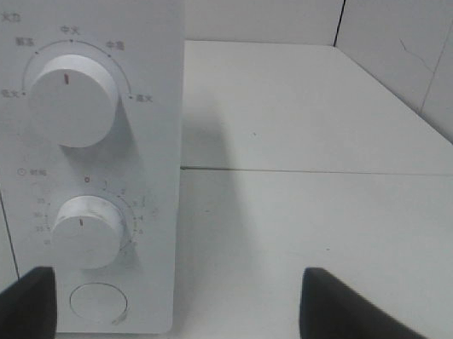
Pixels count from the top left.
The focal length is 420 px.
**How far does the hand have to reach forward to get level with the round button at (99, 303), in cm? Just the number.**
12.6

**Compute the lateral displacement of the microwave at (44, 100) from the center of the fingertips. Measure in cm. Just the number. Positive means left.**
5.6

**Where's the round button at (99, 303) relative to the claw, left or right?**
left

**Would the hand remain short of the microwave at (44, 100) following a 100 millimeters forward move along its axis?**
No.

